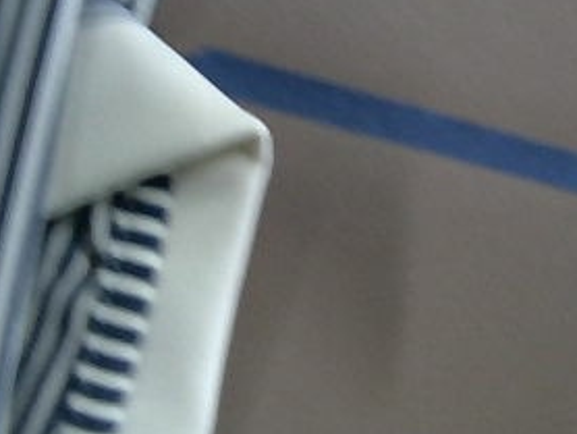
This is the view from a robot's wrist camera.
Prompt: How far is the surface at x=144, y=40 from me, looking through this camera? In mm, please.
Response: 198 millimetres

Prompt: Please report the distance between the lens and the surface at x=418, y=90. In mm, please.
Response: 227 millimetres

Prompt: Which is farther from the spot the photo was taken from, the surface at x=38, y=194 or the surface at x=362, y=370?
Response: The surface at x=362, y=370

